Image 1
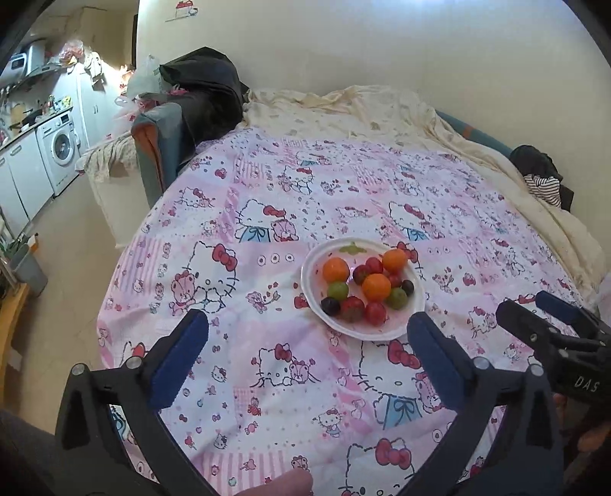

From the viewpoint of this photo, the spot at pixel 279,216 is 437 mm away.
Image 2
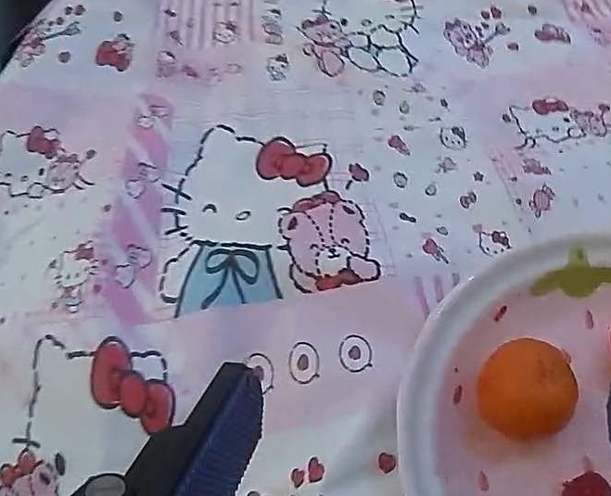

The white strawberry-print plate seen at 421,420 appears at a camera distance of 218 mm.
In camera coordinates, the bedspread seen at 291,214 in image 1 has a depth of 455 mm.
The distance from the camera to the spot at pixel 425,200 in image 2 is 298 mm.
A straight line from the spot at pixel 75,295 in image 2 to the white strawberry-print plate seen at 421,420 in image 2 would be 172 mm long.
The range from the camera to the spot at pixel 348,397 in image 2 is 239 mm.
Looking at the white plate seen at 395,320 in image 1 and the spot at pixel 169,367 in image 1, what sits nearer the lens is the spot at pixel 169,367 in image 1.
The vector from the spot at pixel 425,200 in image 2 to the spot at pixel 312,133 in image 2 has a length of 85 mm.
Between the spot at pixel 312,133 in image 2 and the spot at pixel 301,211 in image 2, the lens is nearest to the spot at pixel 301,211 in image 2.
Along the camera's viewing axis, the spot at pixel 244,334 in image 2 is 261 mm out.
